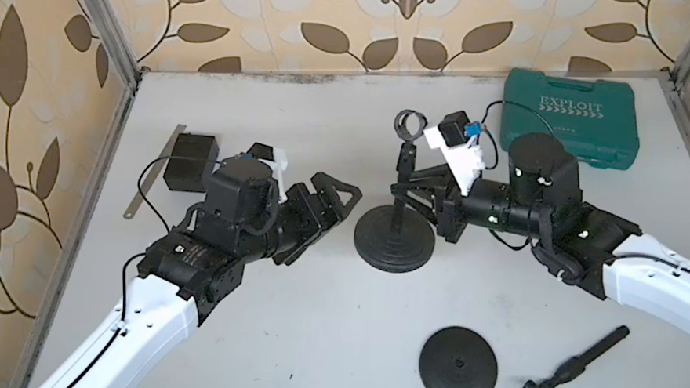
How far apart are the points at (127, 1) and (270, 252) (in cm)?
71.1
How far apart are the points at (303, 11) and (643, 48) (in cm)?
70.9
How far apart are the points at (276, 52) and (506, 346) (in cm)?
73.0
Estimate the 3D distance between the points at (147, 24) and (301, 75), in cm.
32.8
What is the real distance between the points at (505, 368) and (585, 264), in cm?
34.6
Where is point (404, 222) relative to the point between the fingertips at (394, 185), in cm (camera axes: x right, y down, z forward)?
1.6, 5.4, 4.3
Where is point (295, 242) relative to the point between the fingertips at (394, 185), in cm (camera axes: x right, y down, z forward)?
-12.0, 6.2, -6.2
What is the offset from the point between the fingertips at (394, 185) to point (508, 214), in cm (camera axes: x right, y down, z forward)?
12.7, 2.6, -8.3
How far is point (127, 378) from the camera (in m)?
0.474
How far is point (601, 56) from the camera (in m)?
1.227
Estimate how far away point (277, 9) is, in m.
1.133
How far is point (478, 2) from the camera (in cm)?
112.5
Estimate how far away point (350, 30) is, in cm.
117.3
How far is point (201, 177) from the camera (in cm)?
102.5
